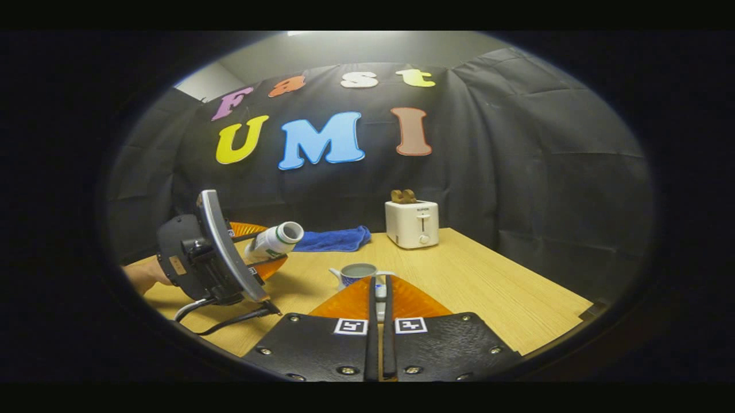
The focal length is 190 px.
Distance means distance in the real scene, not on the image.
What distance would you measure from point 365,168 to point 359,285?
63.3cm

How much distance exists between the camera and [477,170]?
62.9 centimetres

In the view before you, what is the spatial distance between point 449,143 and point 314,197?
641mm

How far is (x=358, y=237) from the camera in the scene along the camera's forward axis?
0.600 m

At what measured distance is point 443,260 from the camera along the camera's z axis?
41.1cm

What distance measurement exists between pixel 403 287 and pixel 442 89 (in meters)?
0.994

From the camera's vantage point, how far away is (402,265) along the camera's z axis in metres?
0.415

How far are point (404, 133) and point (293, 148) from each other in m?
0.470

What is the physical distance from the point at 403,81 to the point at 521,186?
29.31 inches

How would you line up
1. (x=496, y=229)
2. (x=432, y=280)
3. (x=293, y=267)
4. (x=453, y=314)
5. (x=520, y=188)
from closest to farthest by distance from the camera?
(x=453, y=314)
(x=432, y=280)
(x=293, y=267)
(x=520, y=188)
(x=496, y=229)

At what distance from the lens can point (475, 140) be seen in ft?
2.022

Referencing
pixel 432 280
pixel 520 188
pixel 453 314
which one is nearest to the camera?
pixel 453 314

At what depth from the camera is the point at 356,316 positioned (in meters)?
0.080

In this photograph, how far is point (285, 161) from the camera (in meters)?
0.683

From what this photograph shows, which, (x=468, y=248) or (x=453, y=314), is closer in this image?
(x=453, y=314)

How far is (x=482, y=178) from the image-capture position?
61.7cm

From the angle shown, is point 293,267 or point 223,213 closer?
point 293,267

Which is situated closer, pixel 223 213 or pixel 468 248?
pixel 468 248

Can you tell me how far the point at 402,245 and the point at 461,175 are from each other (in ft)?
1.436

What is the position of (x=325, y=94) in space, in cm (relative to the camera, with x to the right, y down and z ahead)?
(-20.2, -62.2, 66.9)

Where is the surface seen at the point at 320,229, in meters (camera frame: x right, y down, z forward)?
(-0.201, 0.084, 0.743)

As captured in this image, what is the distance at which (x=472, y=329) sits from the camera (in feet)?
0.174

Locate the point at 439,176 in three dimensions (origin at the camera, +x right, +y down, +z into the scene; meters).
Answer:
(0.303, -0.170, 0.723)
